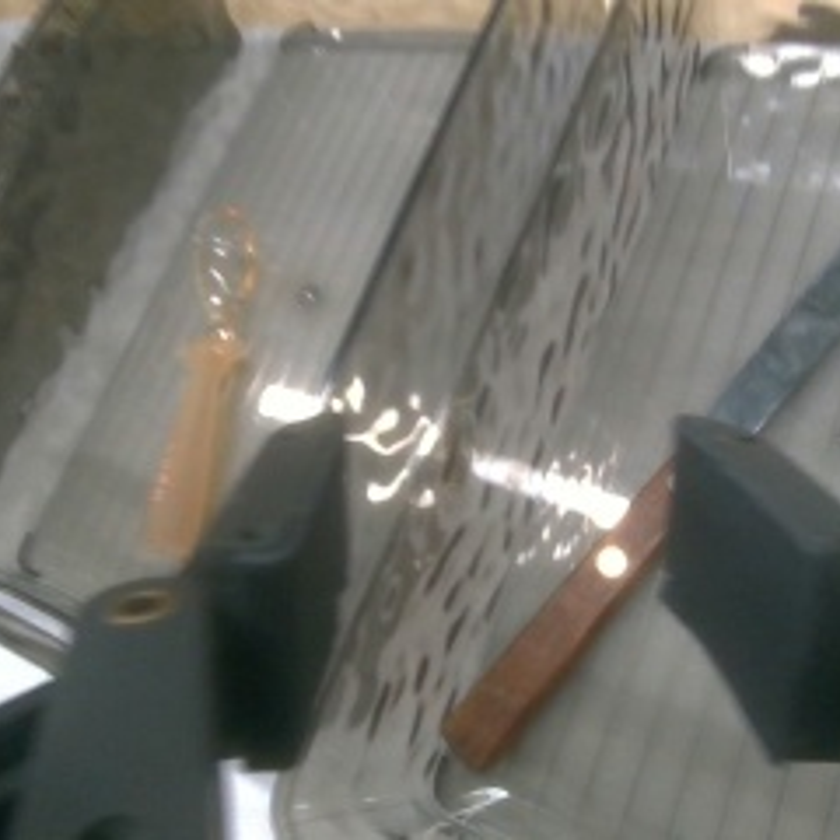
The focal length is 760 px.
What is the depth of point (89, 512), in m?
0.28
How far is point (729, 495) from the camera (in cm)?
8.2
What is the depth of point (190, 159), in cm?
31.4
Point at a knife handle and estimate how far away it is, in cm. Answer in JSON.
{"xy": [484, 726], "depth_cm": 18.9}
